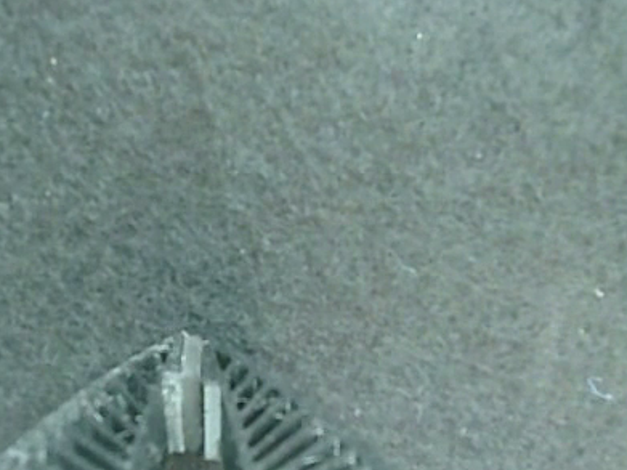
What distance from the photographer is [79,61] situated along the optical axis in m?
0.122

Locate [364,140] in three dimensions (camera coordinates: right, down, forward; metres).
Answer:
(0.009, -0.017, 0.131)

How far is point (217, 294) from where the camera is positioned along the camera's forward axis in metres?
0.130

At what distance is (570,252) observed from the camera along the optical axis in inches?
5.42

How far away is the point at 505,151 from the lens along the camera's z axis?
0.134 m

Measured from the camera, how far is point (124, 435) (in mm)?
108

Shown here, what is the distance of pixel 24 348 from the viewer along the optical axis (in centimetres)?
12.8

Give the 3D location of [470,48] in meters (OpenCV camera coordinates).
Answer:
(0.027, -0.032, 0.130)

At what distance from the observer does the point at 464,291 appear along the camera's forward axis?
0.448ft

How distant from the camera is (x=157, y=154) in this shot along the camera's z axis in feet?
0.413

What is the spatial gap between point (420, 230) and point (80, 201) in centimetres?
6.1

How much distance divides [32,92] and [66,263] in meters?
0.031

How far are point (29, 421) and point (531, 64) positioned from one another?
0.110m

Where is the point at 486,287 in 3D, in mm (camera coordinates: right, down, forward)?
(31, 10, 137)

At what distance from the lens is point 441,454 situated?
14.0 centimetres

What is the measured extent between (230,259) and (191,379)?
22 millimetres

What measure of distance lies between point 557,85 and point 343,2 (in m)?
0.040

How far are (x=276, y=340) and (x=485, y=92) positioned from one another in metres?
0.057
